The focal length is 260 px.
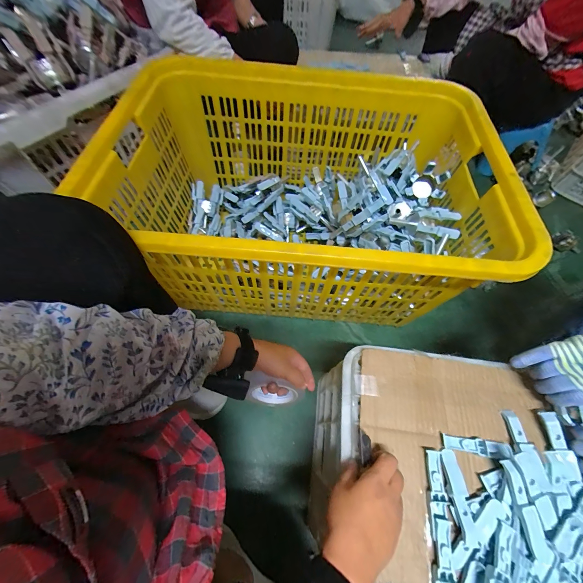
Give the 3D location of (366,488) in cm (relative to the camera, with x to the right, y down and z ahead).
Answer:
(8.7, 22.8, 30.1)

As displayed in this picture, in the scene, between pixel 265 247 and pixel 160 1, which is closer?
pixel 265 247

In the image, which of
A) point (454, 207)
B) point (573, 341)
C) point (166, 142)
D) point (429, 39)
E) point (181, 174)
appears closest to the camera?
point (573, 341)

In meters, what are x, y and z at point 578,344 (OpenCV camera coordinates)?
(0.386, 0.071, 0.349)

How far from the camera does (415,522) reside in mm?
336

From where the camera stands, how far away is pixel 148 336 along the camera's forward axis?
0.296 metres

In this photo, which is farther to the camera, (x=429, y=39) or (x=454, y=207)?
(x=429, y=39)

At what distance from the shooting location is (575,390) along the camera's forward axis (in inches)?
13.70

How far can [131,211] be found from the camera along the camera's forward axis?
58.1 cm

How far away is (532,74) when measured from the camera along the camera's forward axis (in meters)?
0.813

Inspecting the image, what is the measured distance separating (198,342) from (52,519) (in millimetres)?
175

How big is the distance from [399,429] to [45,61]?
39.90 inches

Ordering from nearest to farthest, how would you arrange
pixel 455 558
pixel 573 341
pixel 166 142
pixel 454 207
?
pixel 455 558
pixel 573 341
pixel 454 207
pixel 166 142

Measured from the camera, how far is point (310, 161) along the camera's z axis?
88.8cm

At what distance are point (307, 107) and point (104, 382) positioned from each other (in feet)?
2.590

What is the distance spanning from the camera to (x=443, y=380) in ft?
1.381

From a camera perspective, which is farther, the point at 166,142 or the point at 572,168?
the point at 572,168

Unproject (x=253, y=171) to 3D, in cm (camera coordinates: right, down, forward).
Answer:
(-13.3, -41.9, 90.8)

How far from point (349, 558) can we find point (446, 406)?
249 millimetres

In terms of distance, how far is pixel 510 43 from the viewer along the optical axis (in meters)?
0.793

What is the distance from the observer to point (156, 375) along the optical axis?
0.295m

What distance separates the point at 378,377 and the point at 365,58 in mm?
1157

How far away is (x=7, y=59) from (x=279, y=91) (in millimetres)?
614
